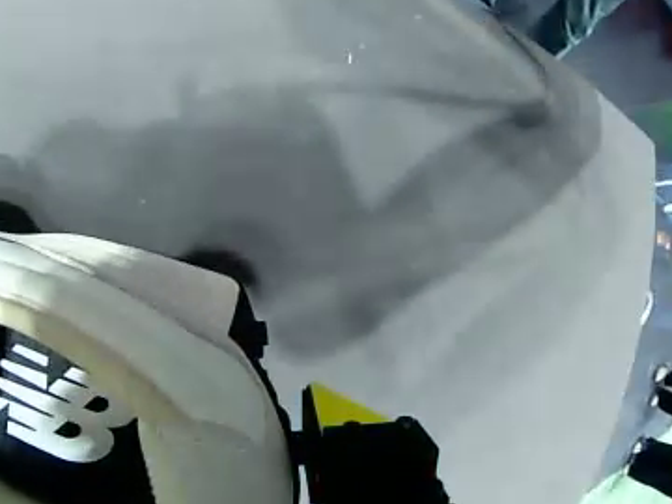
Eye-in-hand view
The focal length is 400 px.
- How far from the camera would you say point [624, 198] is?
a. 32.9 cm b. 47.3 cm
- b
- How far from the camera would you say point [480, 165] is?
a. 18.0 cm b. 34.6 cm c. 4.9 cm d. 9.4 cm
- b
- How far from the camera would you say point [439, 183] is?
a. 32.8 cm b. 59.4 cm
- a
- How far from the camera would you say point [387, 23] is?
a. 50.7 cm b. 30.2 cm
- b
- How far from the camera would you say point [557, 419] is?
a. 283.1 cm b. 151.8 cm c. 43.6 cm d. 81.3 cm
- c
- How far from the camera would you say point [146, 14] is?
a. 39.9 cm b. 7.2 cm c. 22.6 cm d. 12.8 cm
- c
